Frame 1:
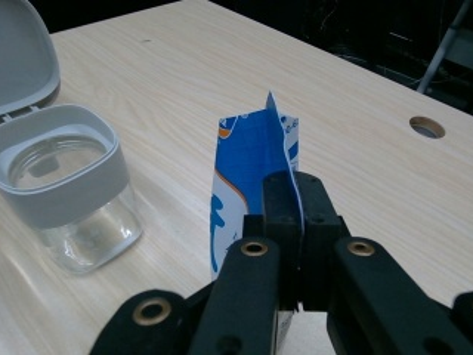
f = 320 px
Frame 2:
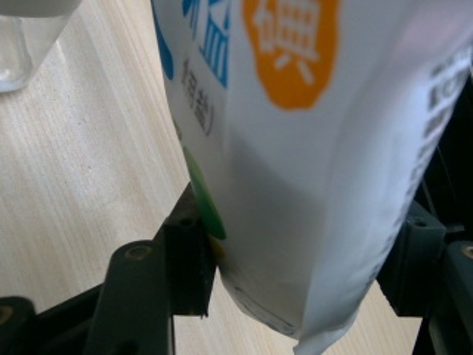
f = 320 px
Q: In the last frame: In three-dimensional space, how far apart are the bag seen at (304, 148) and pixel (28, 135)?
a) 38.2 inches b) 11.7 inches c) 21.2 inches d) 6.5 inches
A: d
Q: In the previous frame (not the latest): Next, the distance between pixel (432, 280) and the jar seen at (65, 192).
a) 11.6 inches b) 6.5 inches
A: a
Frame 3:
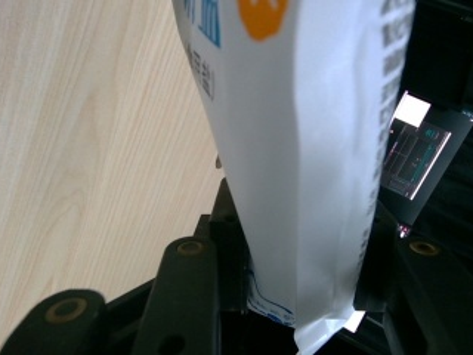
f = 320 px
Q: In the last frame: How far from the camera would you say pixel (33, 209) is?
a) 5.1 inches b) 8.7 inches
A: b
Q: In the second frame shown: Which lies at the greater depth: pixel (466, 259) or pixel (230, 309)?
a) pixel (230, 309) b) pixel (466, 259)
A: a
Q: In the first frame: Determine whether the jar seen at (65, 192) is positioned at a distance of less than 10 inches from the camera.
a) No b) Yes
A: b
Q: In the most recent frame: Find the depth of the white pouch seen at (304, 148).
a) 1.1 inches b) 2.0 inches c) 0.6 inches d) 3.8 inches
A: b
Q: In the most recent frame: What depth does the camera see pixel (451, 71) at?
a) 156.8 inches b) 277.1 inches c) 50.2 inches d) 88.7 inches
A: c
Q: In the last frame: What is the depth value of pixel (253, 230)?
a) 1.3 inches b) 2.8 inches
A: b
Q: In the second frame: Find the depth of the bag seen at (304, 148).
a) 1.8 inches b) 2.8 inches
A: a
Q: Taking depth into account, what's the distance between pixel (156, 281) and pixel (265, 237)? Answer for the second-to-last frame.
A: 0.9 inches
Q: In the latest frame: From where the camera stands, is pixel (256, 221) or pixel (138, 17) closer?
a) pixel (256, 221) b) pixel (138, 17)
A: a
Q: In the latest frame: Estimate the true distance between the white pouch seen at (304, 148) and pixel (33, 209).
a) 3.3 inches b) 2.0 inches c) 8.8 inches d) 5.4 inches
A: c
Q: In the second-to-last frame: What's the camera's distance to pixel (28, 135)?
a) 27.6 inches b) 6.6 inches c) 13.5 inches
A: b
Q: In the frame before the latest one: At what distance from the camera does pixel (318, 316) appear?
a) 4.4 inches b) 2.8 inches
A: b
